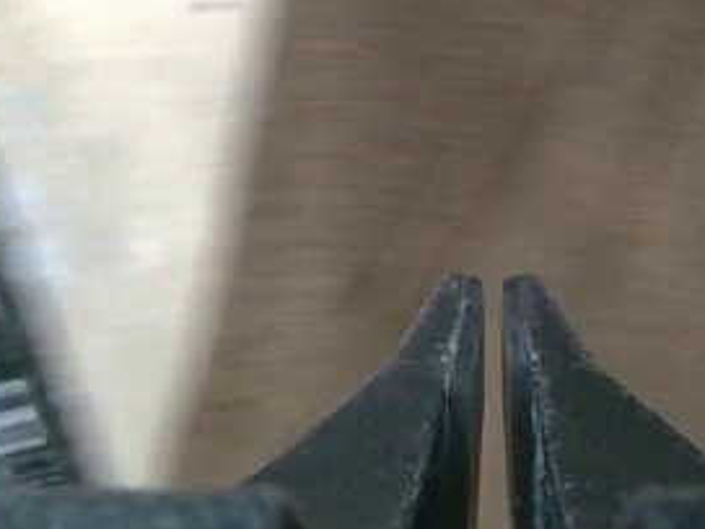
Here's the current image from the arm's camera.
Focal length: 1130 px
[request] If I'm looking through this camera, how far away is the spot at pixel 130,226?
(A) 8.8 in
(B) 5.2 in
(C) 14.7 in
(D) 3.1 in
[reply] A
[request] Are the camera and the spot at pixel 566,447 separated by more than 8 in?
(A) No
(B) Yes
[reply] A
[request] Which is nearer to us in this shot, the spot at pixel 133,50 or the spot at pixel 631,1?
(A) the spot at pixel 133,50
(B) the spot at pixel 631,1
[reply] B
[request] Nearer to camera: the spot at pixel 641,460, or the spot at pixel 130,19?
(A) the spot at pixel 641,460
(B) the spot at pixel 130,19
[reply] A
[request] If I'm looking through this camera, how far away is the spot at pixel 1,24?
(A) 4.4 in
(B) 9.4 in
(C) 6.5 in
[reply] B
